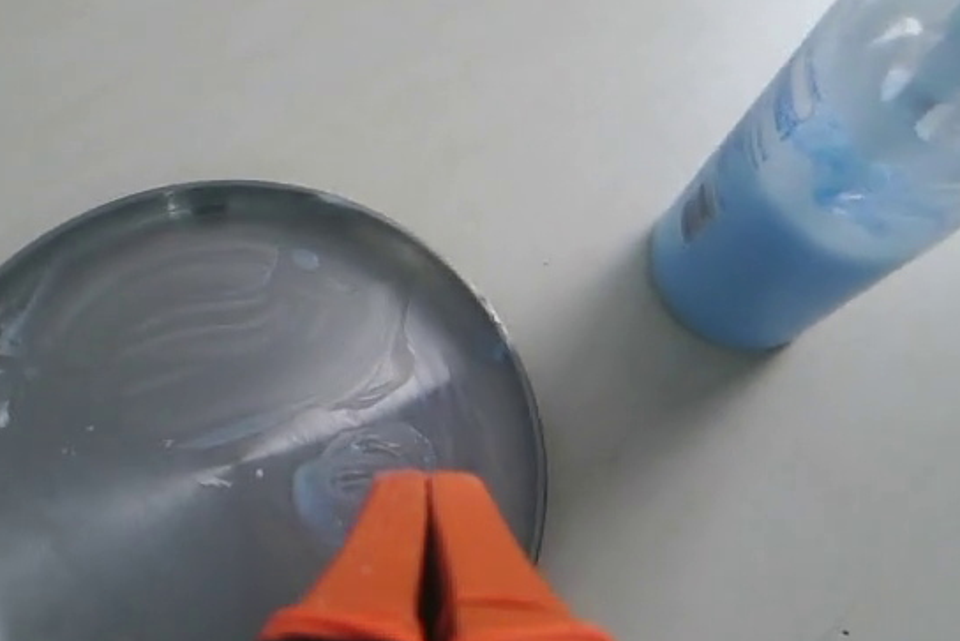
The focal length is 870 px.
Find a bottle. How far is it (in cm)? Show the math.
Location: (858, 163)
Edge pixels: (772, 83), (953, 230)
Apparent span = sqrt((953 - 772)^2 + (230 - 83)^2) = 233 px
Real span: about 8.0 cm
Depth = focal length * real span / apparent span = 870 * 8.0 / 233 = 29.9 cm
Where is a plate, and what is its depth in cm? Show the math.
Location: (156, 415)
Edge pixels: (75, 219), (269, 614)
Apparent span = sqrt((269 - 75)^2 + (614 - 219)^2) = 440 px
Real span: about 18.7 cm
Depth = focal length * real span / apparent span = 870 * 18.7 / 440 = 37.0 cm
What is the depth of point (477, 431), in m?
0.384
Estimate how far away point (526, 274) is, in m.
0.418
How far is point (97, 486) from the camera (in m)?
0.354
